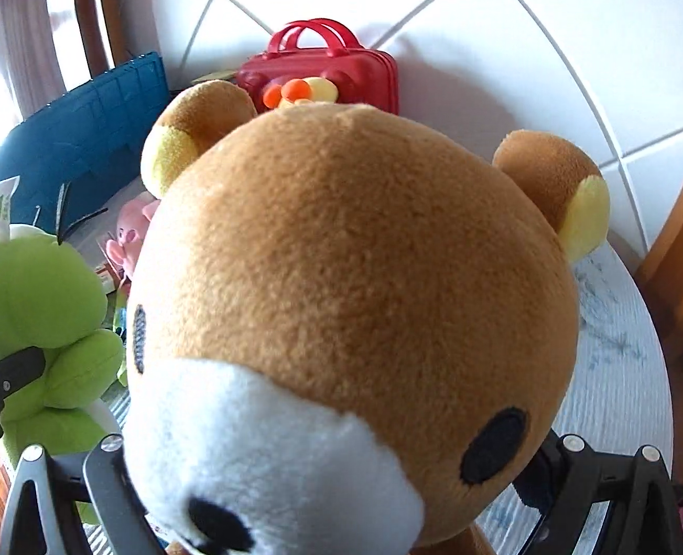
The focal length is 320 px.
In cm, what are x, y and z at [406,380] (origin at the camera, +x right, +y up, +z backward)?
(1.0, -1.6, -4.7)

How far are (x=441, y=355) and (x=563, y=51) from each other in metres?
0.60

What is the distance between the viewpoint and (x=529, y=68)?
0.40 metres

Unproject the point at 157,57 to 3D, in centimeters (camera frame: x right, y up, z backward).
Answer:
(-44.8, 54.1, -55.6)

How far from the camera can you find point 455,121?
53.7 centimetres

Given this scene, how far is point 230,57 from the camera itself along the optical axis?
2.072ft

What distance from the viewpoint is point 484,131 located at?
52.3 cm

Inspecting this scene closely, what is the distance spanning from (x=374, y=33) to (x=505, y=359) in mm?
640

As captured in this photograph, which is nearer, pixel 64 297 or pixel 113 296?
pixel 64 297

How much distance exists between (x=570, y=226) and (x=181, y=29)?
3.261 feet

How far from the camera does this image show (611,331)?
0.32m

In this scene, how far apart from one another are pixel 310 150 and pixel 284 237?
1.6 centimetres

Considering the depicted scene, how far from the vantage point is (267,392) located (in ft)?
0.15

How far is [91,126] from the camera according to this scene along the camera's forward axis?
476mm

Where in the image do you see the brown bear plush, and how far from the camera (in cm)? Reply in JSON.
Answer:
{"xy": [356, 295], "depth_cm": 4.7}

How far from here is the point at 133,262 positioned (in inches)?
13.02

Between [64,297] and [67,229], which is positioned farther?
[67,229]

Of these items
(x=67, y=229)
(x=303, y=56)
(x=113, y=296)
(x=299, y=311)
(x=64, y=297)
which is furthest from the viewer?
(x=67, y=229)
